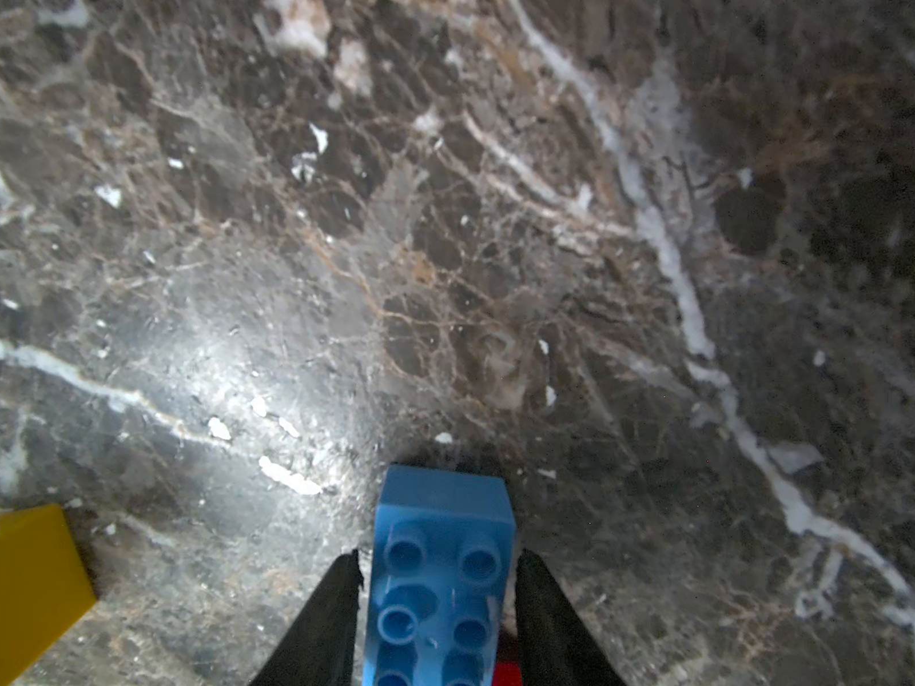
<question>Shift needed to aim at the light blue brick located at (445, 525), excluding any forward motion (inches)?</question>
<answer>right 0.1 inches; up 0.7 inches</answer>
